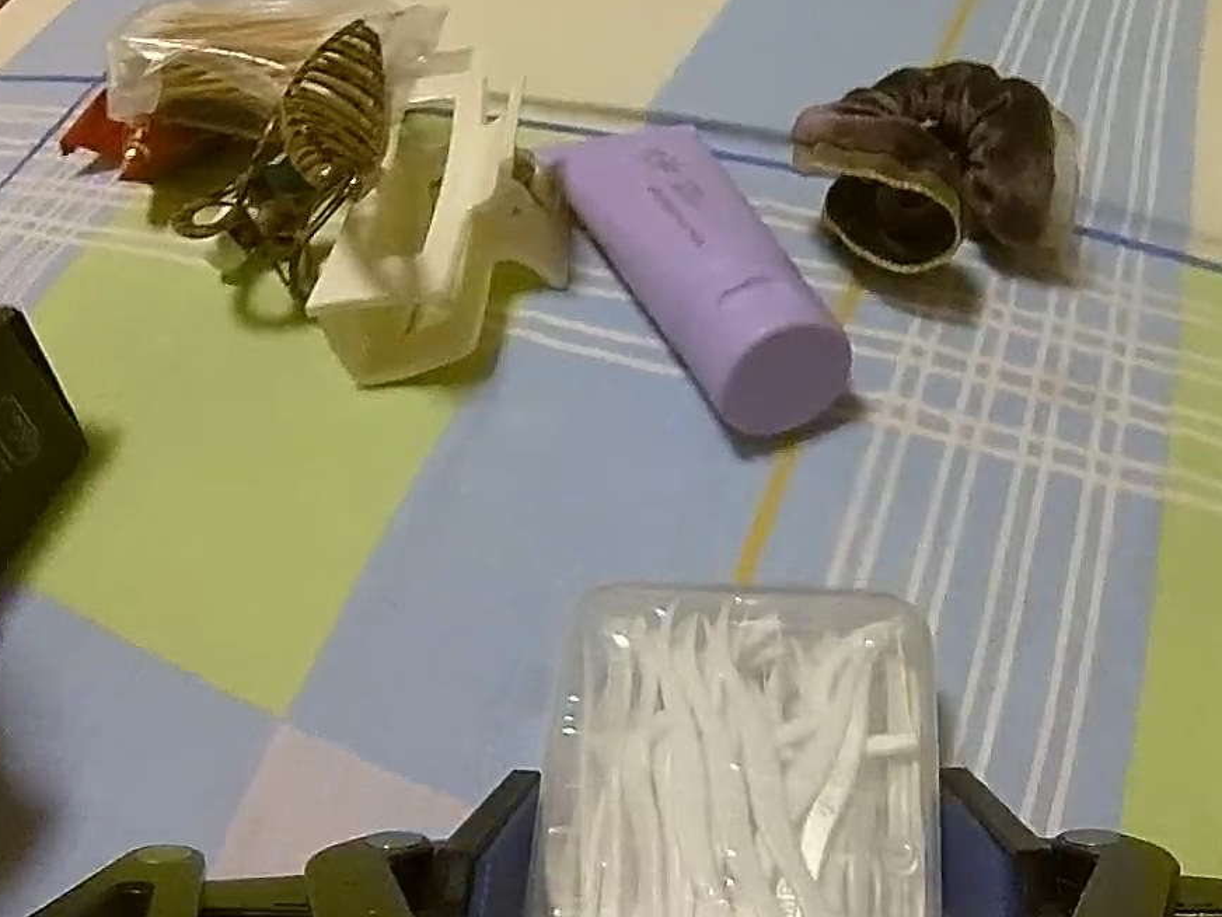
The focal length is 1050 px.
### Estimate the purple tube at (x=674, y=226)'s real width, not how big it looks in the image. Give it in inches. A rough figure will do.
1

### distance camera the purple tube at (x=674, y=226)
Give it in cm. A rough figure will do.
21

